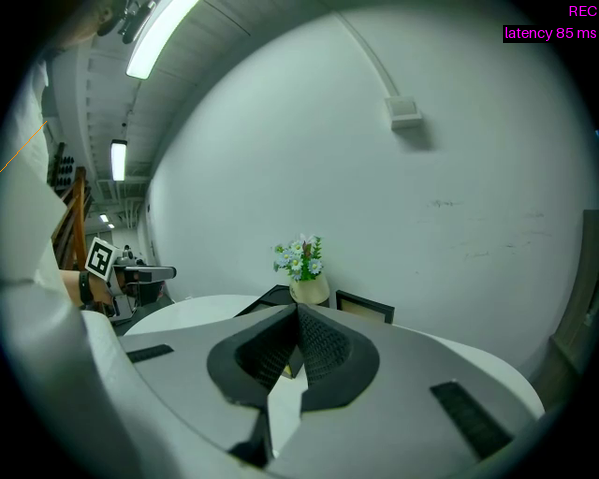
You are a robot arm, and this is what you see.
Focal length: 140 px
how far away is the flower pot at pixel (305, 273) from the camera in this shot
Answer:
Approximately 0.349 metres
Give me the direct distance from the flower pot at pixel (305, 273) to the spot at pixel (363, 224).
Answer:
Approximately 0.217 metres
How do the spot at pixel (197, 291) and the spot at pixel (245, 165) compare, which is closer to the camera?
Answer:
The spot at pixel (245, 165)
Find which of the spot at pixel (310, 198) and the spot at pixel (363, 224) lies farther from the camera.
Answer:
The spot at pixel (310, 198)
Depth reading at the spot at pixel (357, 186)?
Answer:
Approximately 0.379 metres
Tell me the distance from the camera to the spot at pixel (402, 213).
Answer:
Approximately 0.332 metres
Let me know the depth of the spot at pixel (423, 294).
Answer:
Approximately 0.323 metres
